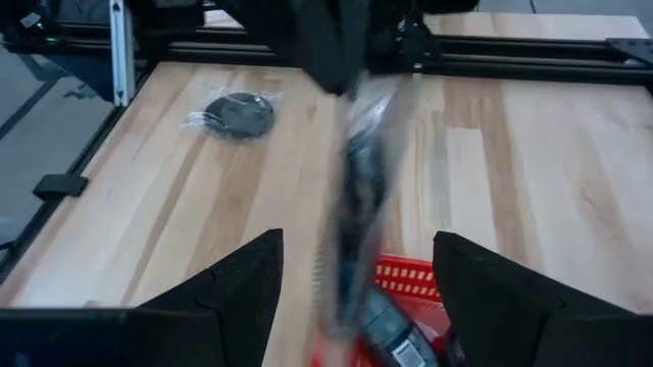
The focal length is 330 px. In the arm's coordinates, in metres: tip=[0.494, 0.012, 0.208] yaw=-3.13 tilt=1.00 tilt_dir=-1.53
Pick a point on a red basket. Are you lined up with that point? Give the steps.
Red basket: pixel (404, 274)
Spot straight below the gripper: (351, 357)
Gap right in the picture ≈ 0.047 m
Gap up in the picture ≈ 0.056 m
Picture right, in the arm's axes = (cos(yaw), sin(yaw)) = (cos(-3.13), sin(-3.13)) = (-1.000, -0.012)
Picture up, in the arm's axes = (-sin(yaw), cos(yaw)) = (0.012, -1.000)
Move = gap right × picture right + gap up × picture up = 0.047 × (-1.000, -0.012) + 0.056 × (0.012, -1.000) = (-0.046, -0.057) m
Target = tip + move = (0.494, 0.012) + (-0.046, -0.057) = (0.448, -0.045) m
Distance to move = √((-0.046)² + (-0.057)²) = 0.073 m
Lined up (within 0.02 m)? 0.073 ≥ 0.02, so no
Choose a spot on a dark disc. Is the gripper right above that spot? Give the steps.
Dark disc: pixel (241, 111)
Spot straight below the gripper: (351, 357)
Gap right in the picture ≈ -0.138 m
Gap up in the picture ≈ 0.298 m
Picture right, in the arm's axes = (cos(yaw), sin(yaw)) = (cos(-3.13), sin(-3.13)) = (-1.000, -0.012)
Picture up, in the arm's axes = (-sin(yaw), cos(yaw)) = (0.012, -1.000)
Move = gap right × picture right + gap up × picture up = -0.138 × (-1.000, -0.012) + 0.298 × (0.012, -1.000) = (0.142, -0.296) m
Target = tip + move = (0.494, 0.012) + (0.142, -0.296) = (0.636, -0.284) m
Distance to move = √(0.142² + (-0.296)²) = 0.328 m
Lined up (within 0.02 m)? 0.328 ≥ 0.02, so no
